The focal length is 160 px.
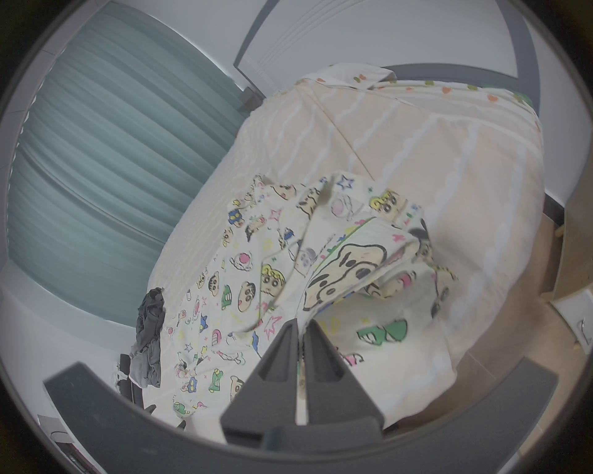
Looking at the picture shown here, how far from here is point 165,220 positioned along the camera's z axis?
4.371 feet

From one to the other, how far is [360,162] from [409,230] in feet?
0.432

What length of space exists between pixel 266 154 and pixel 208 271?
1.150 ft

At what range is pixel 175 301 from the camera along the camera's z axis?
47.5 cm

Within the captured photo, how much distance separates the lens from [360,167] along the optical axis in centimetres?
20.7

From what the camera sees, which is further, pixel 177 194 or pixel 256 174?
pixel 177 194

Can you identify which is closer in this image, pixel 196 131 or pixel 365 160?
pixel 365 160

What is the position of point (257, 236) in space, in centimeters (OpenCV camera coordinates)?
(-7.3, 0.0, 29.6)

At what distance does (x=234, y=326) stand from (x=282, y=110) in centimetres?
50.3

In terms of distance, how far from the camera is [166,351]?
391 millimetres

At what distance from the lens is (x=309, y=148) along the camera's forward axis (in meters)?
0.294

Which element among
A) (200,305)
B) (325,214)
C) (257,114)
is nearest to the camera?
(325,214)

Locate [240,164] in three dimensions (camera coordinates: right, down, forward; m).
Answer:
(-0.228, -0.297, 0.603)

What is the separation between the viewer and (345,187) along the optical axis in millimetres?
214

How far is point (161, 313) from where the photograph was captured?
0.512m

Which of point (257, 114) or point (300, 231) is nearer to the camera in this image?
point (300, 231)

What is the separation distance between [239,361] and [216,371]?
0.074 metres

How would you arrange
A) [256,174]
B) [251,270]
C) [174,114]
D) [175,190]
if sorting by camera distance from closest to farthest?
[251,270] < [256,174] < [174,114] < [175,190]

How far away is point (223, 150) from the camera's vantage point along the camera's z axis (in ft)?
4.421

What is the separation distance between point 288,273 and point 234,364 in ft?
0.536

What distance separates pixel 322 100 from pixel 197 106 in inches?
57.07

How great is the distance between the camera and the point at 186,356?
278mm

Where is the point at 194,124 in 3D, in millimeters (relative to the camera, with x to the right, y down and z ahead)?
(-905, -997, 1090)
